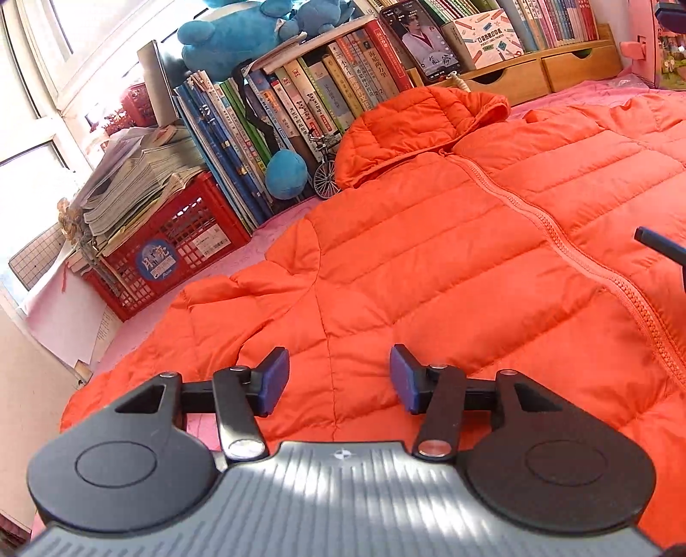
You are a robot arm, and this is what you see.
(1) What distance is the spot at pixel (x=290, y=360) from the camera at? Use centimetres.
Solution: 19.3 cm.
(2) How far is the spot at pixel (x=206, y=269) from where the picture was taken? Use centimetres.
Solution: 52.9 cm.
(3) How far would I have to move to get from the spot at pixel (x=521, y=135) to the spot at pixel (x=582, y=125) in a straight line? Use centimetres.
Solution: 7.3 cm.
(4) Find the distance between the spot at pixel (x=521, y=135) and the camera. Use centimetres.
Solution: 26.4 cm.
